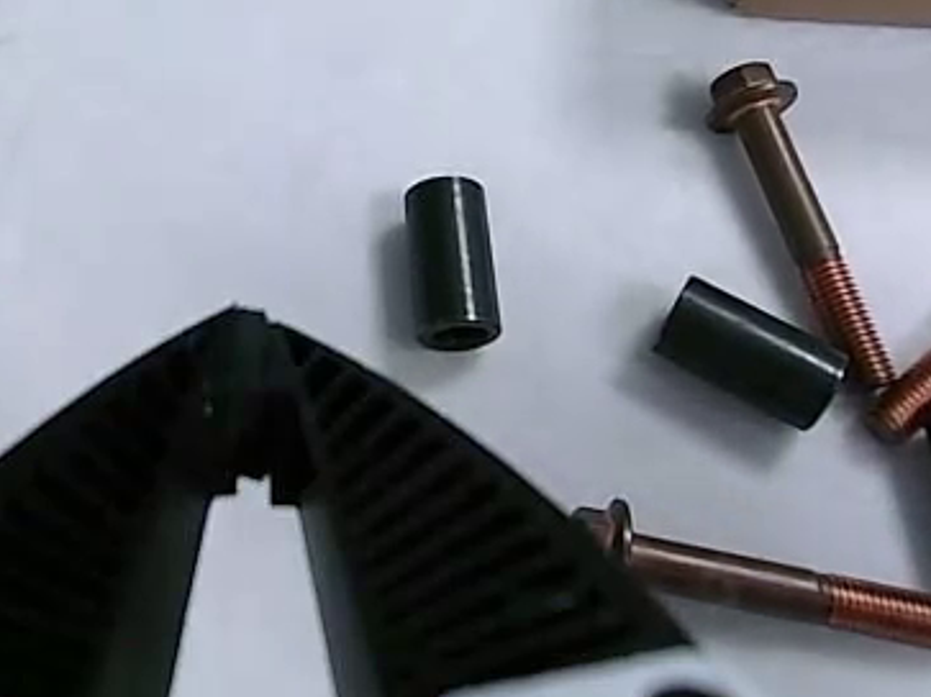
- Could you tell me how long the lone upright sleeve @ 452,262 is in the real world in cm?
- 3.8 centimeters
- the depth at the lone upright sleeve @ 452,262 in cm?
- 24.7 centimeters
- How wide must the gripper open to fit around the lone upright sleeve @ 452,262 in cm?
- 1.8 centimeters
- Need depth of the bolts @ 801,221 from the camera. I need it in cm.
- 25.1 centimeters
